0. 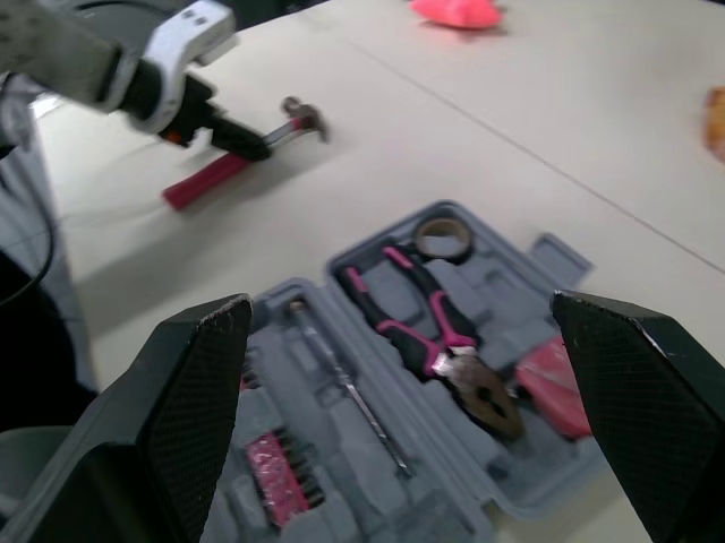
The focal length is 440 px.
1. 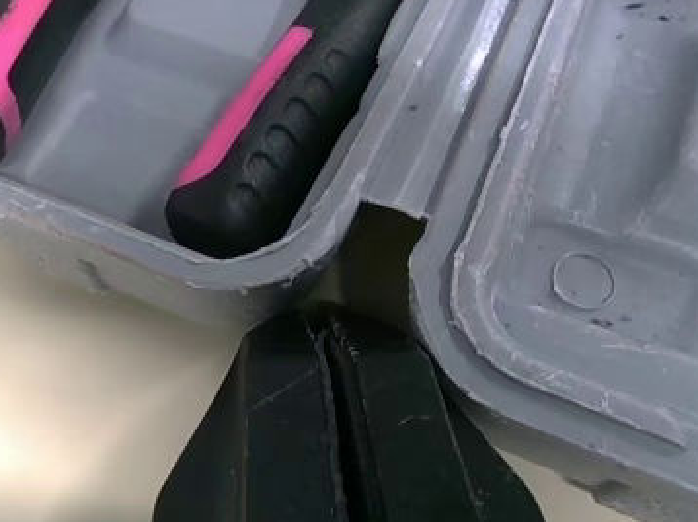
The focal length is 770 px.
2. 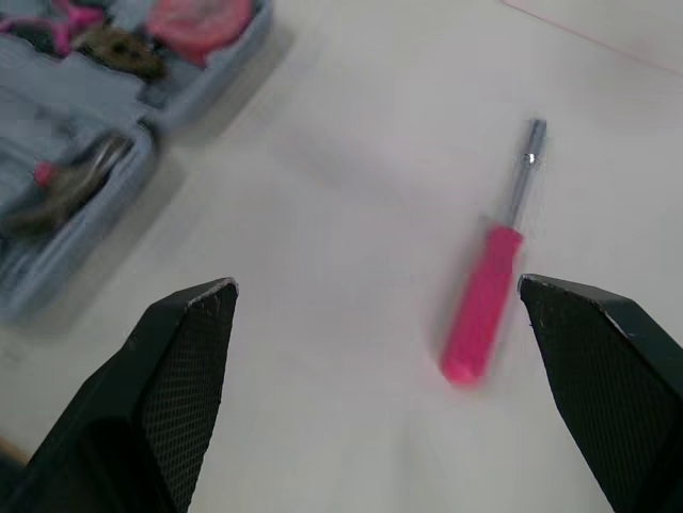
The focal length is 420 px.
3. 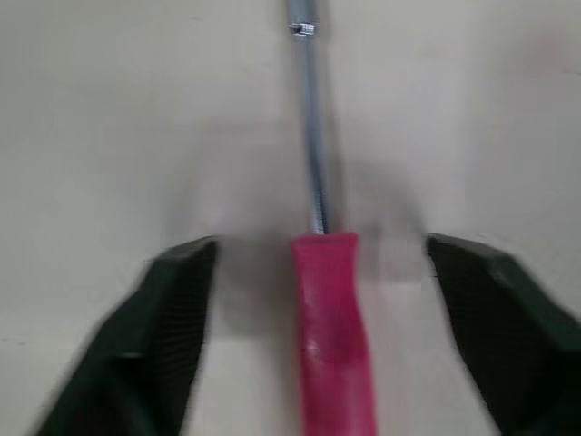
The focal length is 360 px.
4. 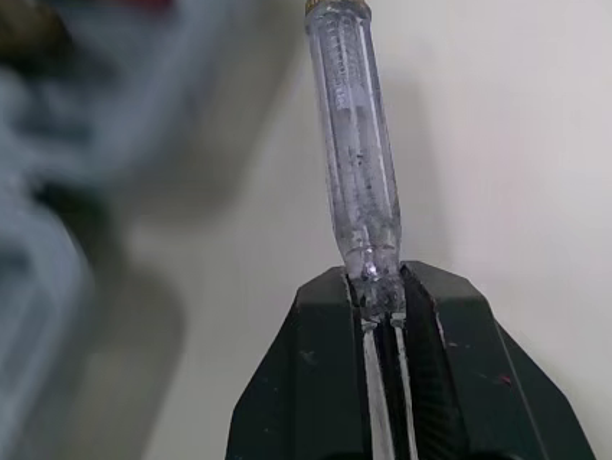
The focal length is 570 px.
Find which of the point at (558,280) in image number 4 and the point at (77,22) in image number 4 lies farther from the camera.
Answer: the point at (77,22) in image number 4
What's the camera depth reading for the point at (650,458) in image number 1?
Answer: 7.6 centimeters
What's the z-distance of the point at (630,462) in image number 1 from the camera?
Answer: 7.5 centimeters
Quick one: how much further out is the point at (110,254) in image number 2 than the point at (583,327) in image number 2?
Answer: 13.1 centimeters
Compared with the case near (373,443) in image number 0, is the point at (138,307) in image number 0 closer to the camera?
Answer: no
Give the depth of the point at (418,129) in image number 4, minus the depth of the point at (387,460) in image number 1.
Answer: 6.3 centimeters
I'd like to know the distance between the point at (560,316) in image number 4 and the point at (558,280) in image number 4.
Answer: 0.8 centimeters
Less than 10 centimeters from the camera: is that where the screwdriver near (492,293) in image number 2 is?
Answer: no
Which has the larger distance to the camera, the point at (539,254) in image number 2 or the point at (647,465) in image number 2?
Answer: the point at (539,254) in image number 2
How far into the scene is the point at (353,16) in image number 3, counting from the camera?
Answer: 9.9 centimeters
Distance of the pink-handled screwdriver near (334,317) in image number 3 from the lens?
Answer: 8.8 centimeters
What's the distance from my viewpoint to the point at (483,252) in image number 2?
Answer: 21.7 centimeters
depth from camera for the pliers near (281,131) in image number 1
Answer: 9.3 centimeters
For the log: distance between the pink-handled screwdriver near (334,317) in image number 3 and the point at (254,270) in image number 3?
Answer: 2.6 centimeters
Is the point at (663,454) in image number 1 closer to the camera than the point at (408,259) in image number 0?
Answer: yes
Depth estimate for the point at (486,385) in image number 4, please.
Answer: 6.2 centimeters
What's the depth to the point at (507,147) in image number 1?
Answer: 9.0 centimeters
